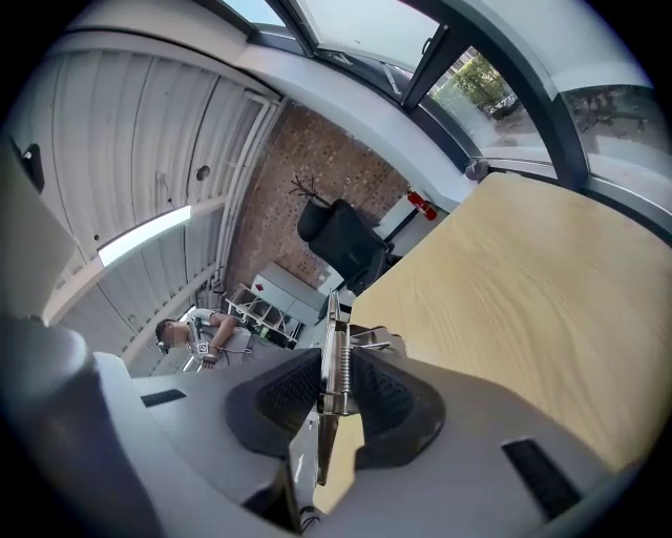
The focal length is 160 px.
the point at (251, 199) distance to camera:
8.3 ft
the point at (370, 315) distance to camera:
1.5 ft
the point at (392, 181) vs the point at (349, 238) nearer camera:
The point at (349, 238)
the point at (226, 242) camera distance:
9.4 ft
the point at (316, 149) z-depth:
6.6 ft
